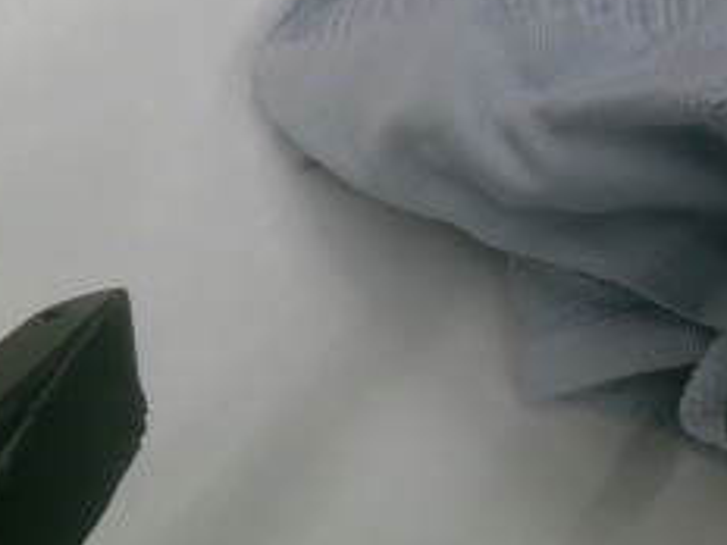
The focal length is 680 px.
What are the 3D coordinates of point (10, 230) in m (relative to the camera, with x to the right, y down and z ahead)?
(-0.090, -0.011, 0.174)

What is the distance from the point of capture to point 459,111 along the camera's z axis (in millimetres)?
111

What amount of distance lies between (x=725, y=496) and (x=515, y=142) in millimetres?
119

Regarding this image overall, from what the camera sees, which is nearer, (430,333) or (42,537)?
(42,537)

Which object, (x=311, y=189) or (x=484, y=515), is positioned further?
(x=311, y=189)

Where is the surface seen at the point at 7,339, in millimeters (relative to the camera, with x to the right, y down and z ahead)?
(-42, 8, 81)

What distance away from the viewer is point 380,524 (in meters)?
0.16

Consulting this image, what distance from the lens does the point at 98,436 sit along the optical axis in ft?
0.28

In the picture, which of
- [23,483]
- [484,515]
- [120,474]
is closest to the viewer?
[23,483]

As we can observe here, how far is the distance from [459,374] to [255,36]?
11.6cm

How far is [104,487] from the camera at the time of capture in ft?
0.29

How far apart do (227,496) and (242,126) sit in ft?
0.33

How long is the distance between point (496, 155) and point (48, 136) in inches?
5.20

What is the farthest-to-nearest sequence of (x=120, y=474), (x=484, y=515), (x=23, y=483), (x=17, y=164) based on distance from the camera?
(x=17, y=164)
(x=484, y=515)
(x=120, y=474)
(x=23, y=483)

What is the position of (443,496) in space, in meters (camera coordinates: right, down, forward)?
(0.019, 0.053, 0.161)

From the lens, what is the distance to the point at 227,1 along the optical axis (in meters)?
0.21

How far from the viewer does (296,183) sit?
187 millimetres

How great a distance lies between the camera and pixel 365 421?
6.52 inches

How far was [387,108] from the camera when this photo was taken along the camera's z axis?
0.13m

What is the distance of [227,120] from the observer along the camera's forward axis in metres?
0.19

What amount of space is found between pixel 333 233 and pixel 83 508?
0.367 feet

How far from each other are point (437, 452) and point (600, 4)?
105mm

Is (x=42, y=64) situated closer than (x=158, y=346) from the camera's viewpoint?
No
